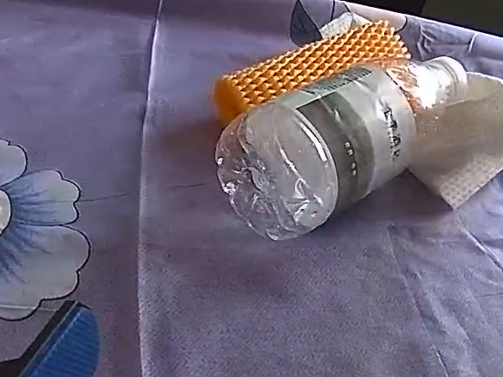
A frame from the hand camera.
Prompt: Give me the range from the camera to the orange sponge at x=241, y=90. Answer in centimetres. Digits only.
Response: 30.2

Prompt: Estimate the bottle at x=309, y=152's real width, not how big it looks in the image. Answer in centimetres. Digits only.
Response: 6.2

